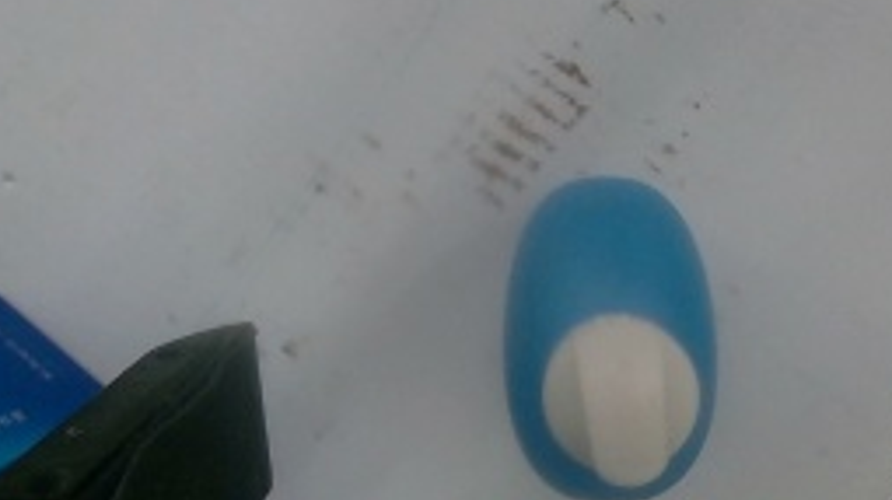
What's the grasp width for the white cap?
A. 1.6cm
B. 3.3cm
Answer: B
